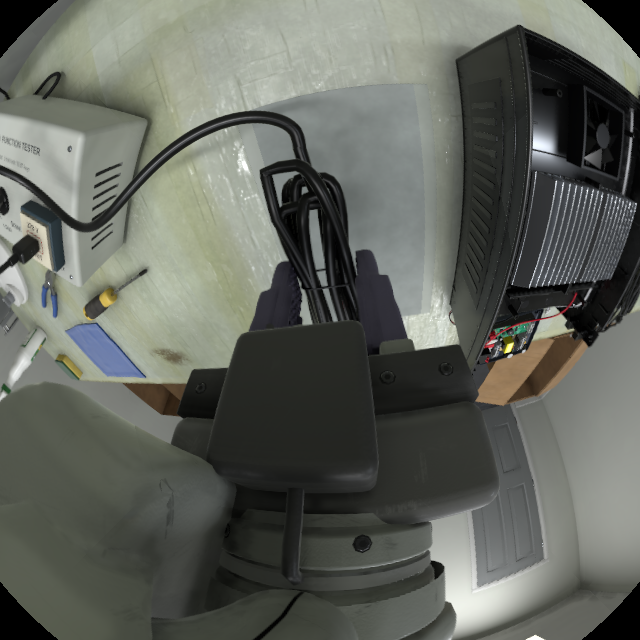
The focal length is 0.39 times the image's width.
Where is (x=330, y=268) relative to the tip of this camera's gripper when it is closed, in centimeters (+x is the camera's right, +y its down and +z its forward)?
(0.1, 0.1, -1.9)

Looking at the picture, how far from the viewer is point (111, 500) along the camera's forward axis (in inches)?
0.61

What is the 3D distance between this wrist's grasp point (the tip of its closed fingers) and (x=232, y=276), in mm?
180

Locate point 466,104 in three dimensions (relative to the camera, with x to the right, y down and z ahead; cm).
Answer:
(12.9, -18.9, 13.3)

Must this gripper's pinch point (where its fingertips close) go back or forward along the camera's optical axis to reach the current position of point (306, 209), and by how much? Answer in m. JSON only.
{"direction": "back", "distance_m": 0.040}

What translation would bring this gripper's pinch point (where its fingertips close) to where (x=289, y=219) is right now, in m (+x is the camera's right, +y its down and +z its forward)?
(-0.021, -0.026, -0.027)

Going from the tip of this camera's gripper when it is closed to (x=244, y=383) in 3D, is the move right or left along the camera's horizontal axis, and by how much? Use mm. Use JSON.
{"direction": "left", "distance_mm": 20}

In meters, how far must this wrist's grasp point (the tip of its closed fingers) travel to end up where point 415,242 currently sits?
0.15

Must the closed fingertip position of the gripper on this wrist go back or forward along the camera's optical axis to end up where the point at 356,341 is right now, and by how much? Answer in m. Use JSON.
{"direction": "back", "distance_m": 0.104}

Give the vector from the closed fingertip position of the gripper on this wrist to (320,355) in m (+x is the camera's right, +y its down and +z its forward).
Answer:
(-0.004, 0.037, -0.105)

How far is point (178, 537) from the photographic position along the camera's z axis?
0.069 ft

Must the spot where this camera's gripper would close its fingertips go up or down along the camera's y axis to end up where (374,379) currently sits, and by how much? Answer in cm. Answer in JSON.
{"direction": "down", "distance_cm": 4.6}

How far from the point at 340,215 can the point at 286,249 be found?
35mm

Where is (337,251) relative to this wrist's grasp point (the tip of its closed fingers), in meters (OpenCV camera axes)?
(0.005, -0.010, -0.017)

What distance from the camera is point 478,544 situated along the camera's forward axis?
1.33 meters

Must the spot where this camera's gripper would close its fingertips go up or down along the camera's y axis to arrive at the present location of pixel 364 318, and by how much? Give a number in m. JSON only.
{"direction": "down", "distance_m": 0.029}

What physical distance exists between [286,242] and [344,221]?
0.03 m

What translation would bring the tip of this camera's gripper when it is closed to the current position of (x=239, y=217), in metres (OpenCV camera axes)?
(-0.090, -0.079, 0.084)

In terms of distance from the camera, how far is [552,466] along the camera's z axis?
1.54m

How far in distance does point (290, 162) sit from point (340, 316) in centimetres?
9.8
